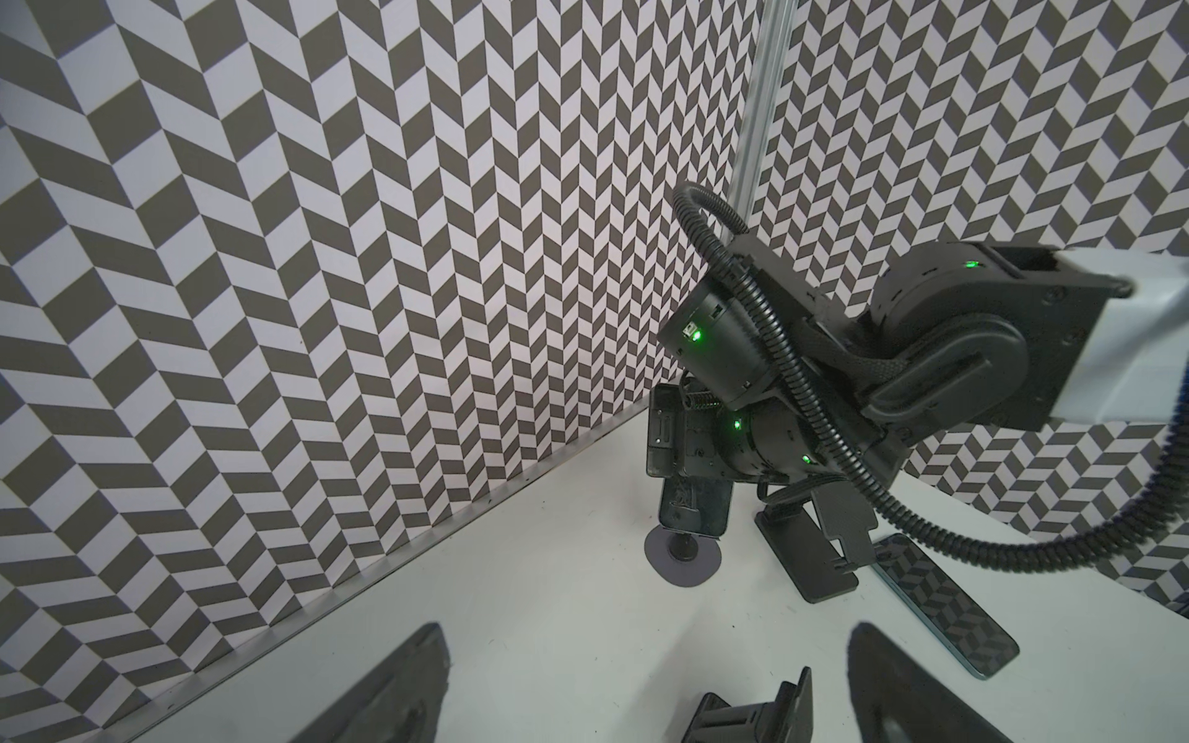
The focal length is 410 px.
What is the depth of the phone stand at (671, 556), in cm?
44.8
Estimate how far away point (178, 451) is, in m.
0.28
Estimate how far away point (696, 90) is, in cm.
52.4
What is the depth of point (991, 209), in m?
0.52
